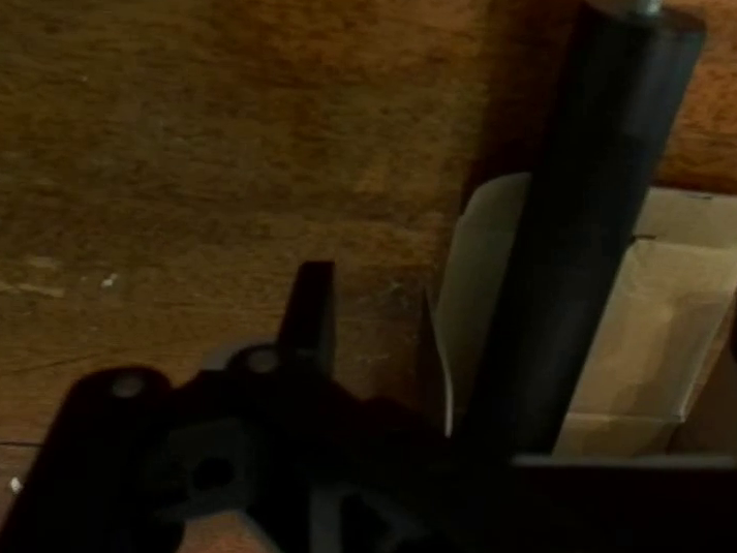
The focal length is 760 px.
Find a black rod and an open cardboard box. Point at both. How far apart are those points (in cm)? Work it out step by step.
Black rod: pixel (586, 217), depth ≈ 16.3 cm
Open cardboard box: pixel (644, 321), depth ≈ 21.9 cm
Difference across the image ≈ 4.4 cm
Depth difference = 21.9 - 16.3 = 5.6 cm
Distance = √(difference across the image² + depth difference²) = √(4.4² + 5.6²) = 7.1 cm
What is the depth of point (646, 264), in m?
0.208
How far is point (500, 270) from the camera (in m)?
0.198
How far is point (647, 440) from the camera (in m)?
0.242
